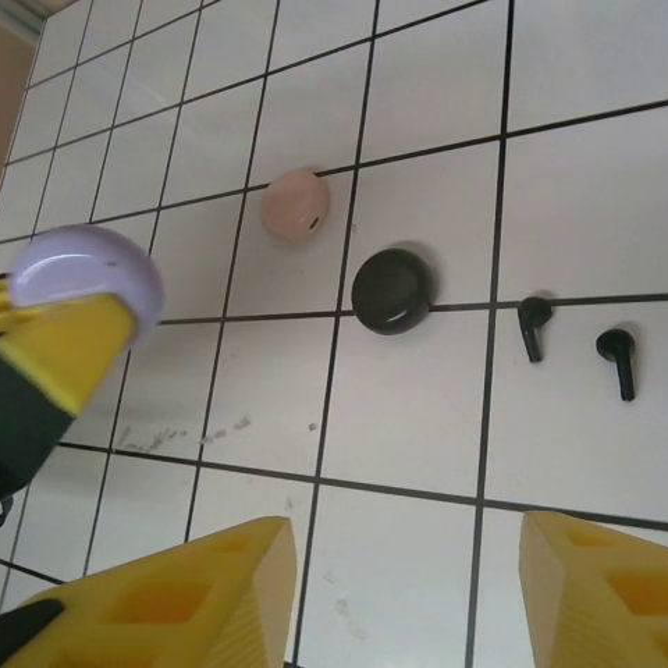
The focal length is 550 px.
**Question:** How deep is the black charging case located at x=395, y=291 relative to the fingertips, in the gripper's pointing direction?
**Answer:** The axial distance from the jaws to the black charging case located at x=395, y=291 is 21.1 cm.

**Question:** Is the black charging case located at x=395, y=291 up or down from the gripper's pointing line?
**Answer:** For pointing at the black charging case located at x=395, y=291, the required vertical shift in the tool frame is down.

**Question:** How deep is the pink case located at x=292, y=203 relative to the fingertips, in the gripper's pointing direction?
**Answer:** The axial distance from the jaws to the pink case located at x=292, y=203 is 28.8 cm.

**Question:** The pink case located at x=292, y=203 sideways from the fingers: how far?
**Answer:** The lateral move that lines the hand up with the pink case located at x=292, y=203 is 6.9 cm to the left.

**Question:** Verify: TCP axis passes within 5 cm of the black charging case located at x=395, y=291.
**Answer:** yes

